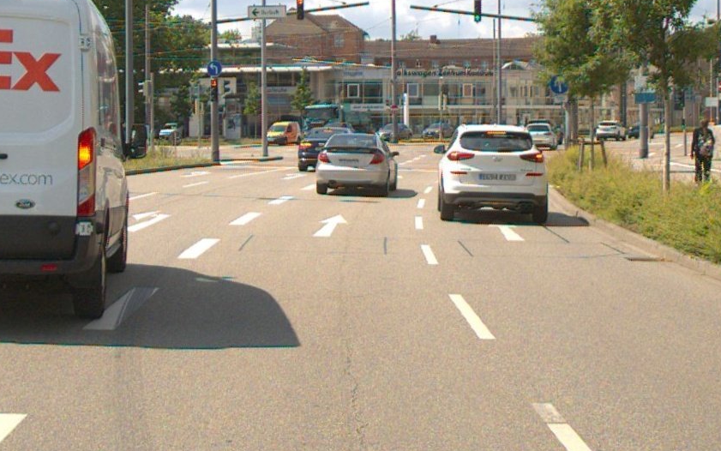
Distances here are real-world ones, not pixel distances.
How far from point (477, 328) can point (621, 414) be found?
3318mm

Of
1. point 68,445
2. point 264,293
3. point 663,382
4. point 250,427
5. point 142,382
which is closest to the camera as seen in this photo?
point 68,445

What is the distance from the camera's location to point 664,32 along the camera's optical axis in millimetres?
22396

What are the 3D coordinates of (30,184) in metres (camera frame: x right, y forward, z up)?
(-2.35, 9.74, 0.27)

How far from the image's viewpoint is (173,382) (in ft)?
27.7

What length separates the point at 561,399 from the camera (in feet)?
27.4

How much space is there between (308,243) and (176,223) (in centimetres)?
410

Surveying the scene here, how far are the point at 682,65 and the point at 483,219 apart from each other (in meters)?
4.35

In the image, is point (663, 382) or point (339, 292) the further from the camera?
point (339, 292)

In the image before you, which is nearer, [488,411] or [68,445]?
[68,445]

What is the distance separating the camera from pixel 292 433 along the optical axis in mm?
7197

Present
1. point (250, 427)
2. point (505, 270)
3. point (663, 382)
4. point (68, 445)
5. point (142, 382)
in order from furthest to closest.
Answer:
1. point (505, 270)
2. point (663, 382)
3. point (142, 382)
4. point (250, 427)
5. point (68, 445)

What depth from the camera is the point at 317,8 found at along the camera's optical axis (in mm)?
53588

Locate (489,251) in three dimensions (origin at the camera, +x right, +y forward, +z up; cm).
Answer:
(167, 1827, -32)

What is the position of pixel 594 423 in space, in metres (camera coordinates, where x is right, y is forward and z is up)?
(1.26, 7.65, -1.02)

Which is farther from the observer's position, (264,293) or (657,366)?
(264,293)

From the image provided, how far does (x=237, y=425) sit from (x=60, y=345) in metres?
2.79

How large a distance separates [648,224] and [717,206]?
4.82 ft

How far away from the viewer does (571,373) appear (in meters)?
9.16

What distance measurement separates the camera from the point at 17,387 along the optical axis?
8225 millimetres

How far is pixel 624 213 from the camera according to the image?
77.3 ft

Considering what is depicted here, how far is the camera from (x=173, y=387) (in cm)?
832

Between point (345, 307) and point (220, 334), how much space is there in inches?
81.9
